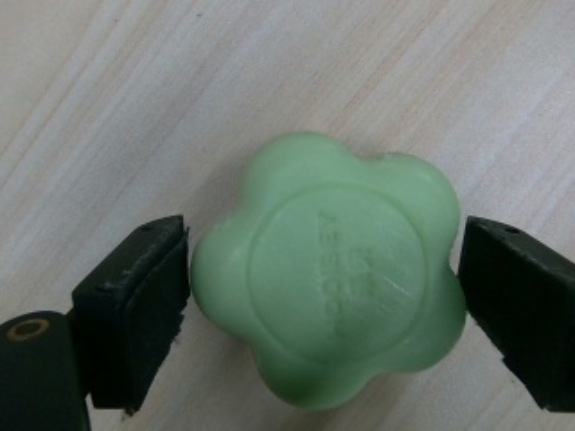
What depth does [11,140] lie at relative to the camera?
0.391 feet

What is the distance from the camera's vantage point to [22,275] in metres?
0.120

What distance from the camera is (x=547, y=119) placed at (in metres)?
0.117

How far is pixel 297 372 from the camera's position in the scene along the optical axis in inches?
3.34

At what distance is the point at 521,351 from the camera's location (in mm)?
75

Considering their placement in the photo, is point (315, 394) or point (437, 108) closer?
point (315, 394)

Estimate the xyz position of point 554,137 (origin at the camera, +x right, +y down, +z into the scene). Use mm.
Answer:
(81, -24, 117)

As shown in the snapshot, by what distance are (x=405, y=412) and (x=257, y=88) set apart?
0.109 metres

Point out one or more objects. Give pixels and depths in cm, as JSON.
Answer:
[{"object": "green flower-shaped soap", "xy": [327, 272], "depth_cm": 8.3}, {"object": "tabletop", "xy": [44, 108], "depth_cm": 11.9}]

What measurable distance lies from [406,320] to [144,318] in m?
0.053

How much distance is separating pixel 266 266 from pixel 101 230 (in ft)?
0.211

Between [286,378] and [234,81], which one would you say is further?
[234,81]

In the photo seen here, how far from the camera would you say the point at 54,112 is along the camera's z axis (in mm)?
119

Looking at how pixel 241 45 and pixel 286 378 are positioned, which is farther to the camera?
pixel 241 45

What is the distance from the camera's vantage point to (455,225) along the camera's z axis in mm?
89

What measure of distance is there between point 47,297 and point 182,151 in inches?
2.42

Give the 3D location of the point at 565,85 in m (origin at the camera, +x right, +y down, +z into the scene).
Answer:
(0.084, -0.039, 0.116)

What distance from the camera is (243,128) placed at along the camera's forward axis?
11.8cm
